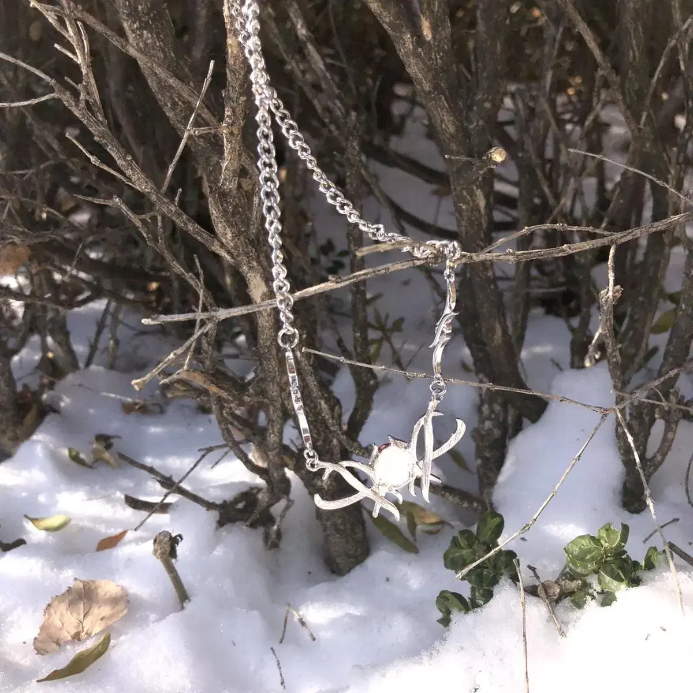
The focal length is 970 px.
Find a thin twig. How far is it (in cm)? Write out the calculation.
Position in the image: (454, 380)
Endpoints: (302, 350), (606, 409)
Span in pixels = √((606 - 302)² + (409 - 350)²) = 310 px
Physical span ≈ 11.0 cm
Depth = focal length × physical span / span in pixels = 970 × 11.0 / 310 = 34.4 cm
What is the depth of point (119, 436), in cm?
51.6
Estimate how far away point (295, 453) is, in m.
0.421
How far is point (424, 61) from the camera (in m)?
0.357
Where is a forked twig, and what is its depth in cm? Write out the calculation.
Position in the image: (652, 509)
Endpoints: (617, 409), (684, 614)
Span in pixels = √((684 - 617)² + (614 - 409)²) = 216 px
Physical span ≈ 7.2 cm
Depth = focal length × physical span / span in pixels = 970 × 7.2 / 216 = 32.3 cm
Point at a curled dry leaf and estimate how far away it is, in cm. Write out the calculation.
Position in the image: (80, 613)
Endpoints: (34, 641), (122, 588)
Span in pixels = √((122 - 34)² + (641 - 588)²) = 103 px
Physical span ≈ 4.2 cm
Depth = focal length × physical span / span in pixels = 970 × 4.2 / 103 = 39.6 cm
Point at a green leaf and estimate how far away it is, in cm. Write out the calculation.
Position in the image: (80, 660)
Endpoints: (37, 682), (110, 640)
Span in pixels = √((110 - 37)² + (682 - 640)²) = 84 px
Physical span ≈ 3.3 cm
Depth = focal length × physical span / span in pixels = 970 × 3.3 / 84 = 38.1 cm
